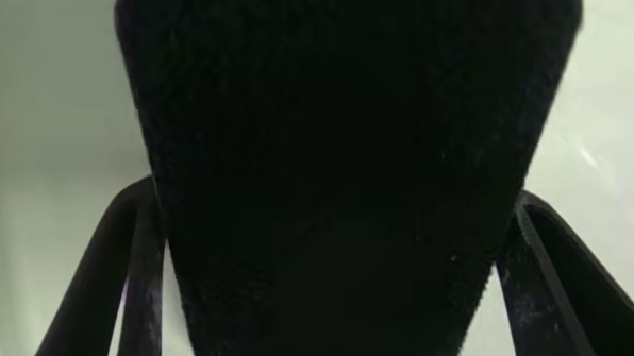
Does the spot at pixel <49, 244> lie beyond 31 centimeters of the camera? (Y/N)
N

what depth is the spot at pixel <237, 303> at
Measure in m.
approximately 0.120 meters

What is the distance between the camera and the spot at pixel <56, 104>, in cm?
approximately 16.5 centimeters

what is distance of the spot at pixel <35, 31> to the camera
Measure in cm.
approximately 16.0 centimeters

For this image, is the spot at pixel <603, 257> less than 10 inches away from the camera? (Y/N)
Y

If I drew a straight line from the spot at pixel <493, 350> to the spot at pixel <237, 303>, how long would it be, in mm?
approximately 92 millimeters

